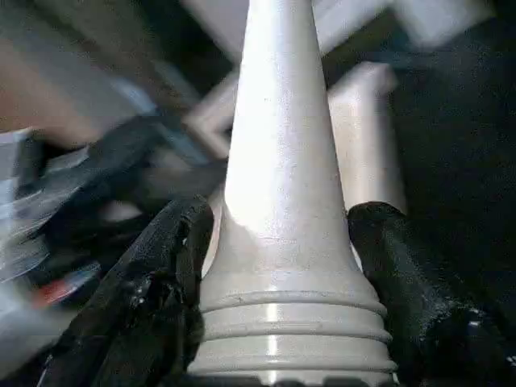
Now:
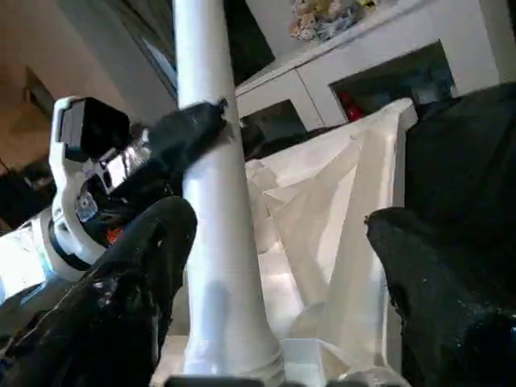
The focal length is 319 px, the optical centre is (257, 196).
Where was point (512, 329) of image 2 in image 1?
on the gripper
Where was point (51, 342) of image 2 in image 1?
on the gripper
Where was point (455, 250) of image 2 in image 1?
on the gripper
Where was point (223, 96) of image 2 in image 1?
moved
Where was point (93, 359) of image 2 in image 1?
on the gripper
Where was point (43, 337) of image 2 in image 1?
on the gripper
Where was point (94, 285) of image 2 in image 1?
on the gripper
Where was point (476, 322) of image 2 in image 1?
on the gripper
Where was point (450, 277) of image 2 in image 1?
on the gripper
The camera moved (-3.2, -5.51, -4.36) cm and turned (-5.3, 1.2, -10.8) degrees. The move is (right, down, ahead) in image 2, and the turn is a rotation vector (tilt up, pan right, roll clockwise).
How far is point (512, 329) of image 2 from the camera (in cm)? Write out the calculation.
Match in image 1: it moves with the camera, so can't triangulate
Estimated depth ≈ 5.4 cm
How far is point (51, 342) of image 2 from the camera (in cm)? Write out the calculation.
Match in image 1: it moves with the camera, so can't triangulate
Estimated depth ≈ 5.2 cm
